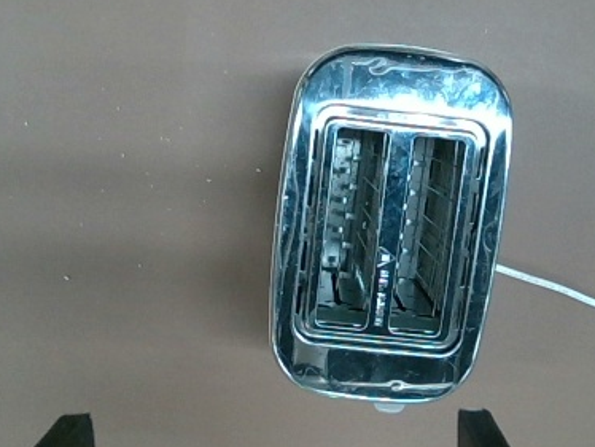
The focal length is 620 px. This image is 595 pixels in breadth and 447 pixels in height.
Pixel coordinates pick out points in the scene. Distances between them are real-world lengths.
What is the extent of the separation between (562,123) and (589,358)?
9.53 inches

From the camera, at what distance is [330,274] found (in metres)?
0.526

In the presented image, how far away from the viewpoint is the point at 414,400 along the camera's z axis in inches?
17.54

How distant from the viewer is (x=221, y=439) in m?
0.647

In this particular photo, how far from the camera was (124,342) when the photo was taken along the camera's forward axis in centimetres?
62.8

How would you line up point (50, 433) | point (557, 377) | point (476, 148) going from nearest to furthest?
point (50, 433), point (476, 148), point (557, 377)

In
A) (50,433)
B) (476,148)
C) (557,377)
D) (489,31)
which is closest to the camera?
(50,433)

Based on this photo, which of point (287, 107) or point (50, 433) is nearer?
point (50, 433)

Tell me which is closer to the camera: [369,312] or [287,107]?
[369,312]

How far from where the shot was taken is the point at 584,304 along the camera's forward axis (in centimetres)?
61.1

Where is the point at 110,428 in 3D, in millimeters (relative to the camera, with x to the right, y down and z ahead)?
(-192, 211, 646)

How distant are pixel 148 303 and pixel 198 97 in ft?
0.683

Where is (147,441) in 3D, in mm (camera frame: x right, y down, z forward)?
(-155, 225, 649)

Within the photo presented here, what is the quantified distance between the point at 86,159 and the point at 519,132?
41.6cm

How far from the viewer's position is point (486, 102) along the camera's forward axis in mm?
403

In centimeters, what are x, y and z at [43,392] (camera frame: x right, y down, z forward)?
(-25.8, 17.1, 63.9)

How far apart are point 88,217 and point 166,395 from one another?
0.647 ft

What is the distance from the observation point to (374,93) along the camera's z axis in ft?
1.316

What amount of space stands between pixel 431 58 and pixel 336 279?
0.206m

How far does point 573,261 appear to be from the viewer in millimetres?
604

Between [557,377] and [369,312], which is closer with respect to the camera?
[369,312]

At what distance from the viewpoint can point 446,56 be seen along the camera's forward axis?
402mm

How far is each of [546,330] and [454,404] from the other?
12.1 cm
